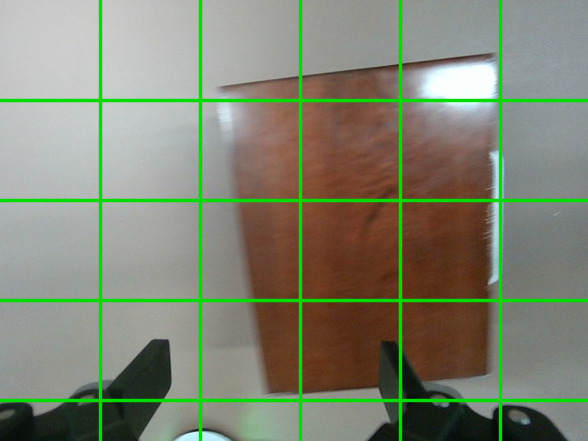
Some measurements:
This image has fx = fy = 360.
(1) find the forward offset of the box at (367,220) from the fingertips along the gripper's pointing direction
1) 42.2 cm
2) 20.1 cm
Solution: 2
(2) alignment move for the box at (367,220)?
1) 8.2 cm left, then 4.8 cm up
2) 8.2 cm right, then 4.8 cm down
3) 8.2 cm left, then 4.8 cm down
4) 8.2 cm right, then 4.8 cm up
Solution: 4
